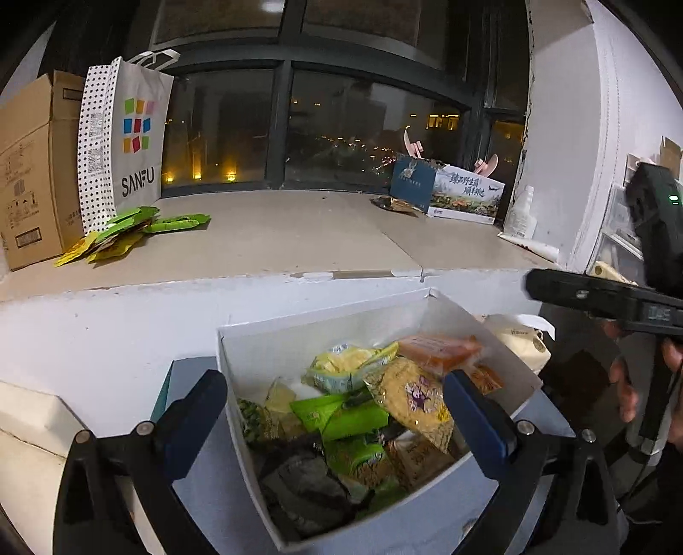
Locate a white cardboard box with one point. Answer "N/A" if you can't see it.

(325, 318)

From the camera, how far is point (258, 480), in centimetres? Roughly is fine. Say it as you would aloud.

sixteen centimetres

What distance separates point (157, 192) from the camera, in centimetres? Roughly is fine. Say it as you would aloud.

sixty-one centimetres

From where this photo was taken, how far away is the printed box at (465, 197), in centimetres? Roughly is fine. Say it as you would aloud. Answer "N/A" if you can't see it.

sixty-seven centimetres

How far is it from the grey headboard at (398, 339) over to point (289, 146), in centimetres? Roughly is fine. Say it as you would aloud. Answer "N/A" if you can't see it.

N/A

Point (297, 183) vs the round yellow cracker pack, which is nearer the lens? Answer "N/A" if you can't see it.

the round yellow cracker pack

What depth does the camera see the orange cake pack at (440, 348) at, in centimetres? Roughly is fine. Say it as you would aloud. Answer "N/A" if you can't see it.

twenty-five centimetres

